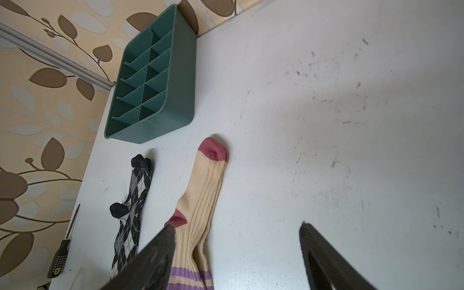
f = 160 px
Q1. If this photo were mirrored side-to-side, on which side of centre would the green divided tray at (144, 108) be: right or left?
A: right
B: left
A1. A

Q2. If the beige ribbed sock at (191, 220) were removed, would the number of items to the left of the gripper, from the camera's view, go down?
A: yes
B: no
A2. A

